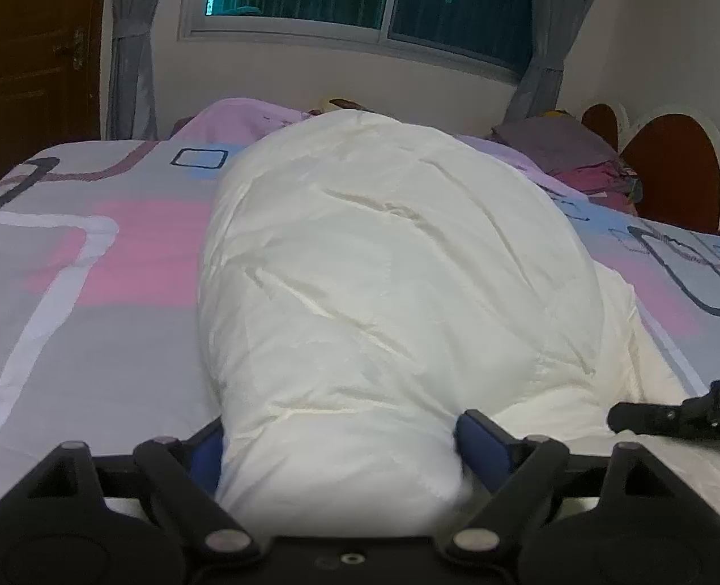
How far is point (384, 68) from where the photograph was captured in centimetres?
172.4

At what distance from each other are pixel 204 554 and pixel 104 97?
6.504 ft

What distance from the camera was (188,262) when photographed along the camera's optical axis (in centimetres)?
31.7

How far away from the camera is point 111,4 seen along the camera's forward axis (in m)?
1.207

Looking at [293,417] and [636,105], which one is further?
[636,105]

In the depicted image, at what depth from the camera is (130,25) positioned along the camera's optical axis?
4.088 ft

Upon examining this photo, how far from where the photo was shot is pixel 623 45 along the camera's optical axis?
5.365 feet

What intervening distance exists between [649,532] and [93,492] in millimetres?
102

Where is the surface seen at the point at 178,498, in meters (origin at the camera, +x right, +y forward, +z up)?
(-0.035, 0.069, -0.039)

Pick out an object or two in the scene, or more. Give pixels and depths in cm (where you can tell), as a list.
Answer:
- bed [52, 287]: 25.3 cm
- cream padded jacket [391, 299]

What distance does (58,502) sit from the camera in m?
0.056

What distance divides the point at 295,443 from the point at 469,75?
6.864 ft

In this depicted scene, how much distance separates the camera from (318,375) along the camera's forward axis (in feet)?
0.426

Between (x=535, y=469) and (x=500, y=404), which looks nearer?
(x=535, y=469)

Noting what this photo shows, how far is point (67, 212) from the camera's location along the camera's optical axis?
0.341m

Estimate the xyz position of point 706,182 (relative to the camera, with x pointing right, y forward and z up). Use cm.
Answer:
(140.1, 124.2, 47.7)

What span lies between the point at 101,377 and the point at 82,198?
26.3cm

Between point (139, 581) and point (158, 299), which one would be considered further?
point (158, 299)
